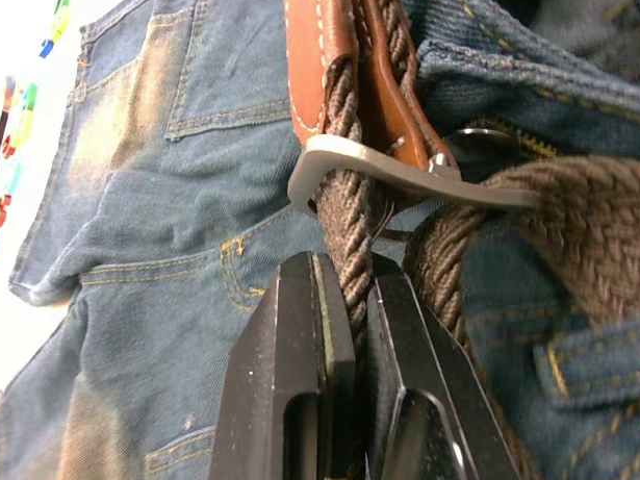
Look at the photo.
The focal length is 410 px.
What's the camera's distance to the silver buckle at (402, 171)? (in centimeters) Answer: Estimated at 7.6 centimeters.
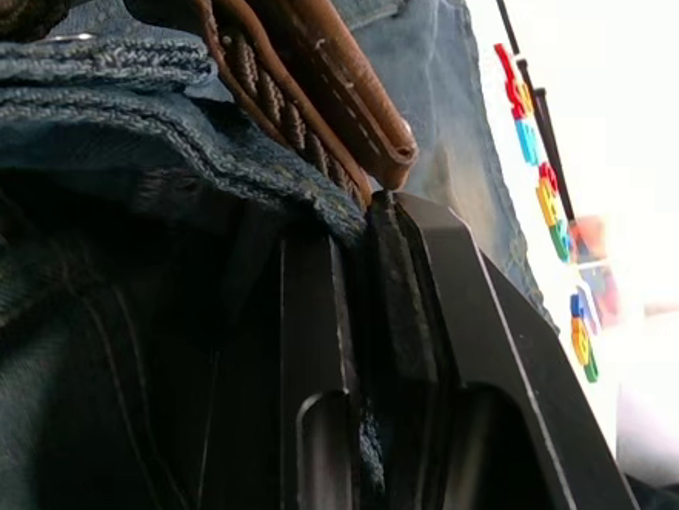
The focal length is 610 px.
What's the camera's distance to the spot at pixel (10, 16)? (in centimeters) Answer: Estimated at 6.6 centimeters.
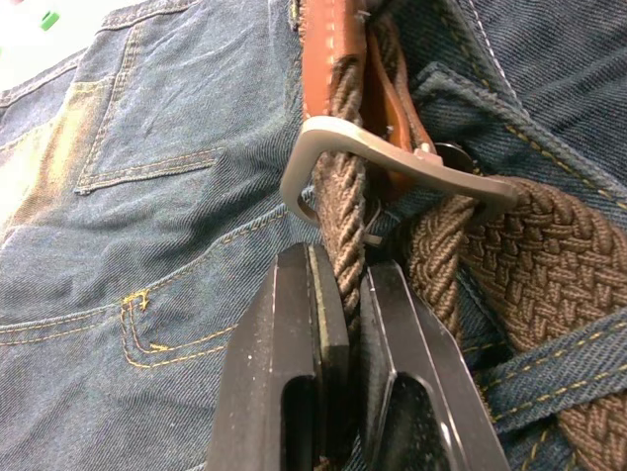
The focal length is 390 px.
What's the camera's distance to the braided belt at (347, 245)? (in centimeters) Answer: Estimated at 7.4 centimeters.
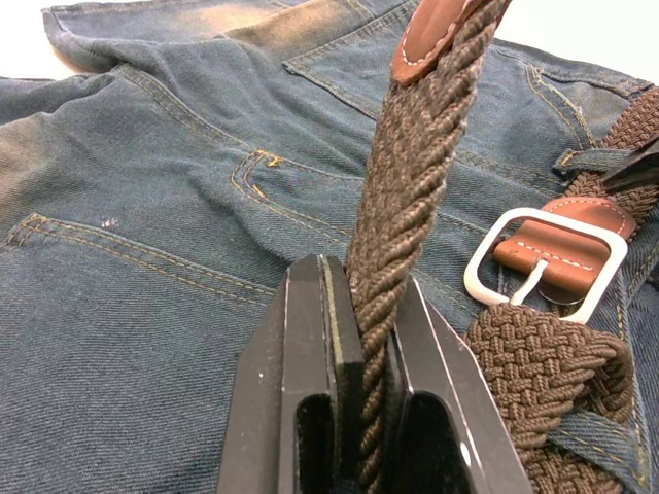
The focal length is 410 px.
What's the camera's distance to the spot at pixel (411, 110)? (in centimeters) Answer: Estimated at 6.8 centimeters.
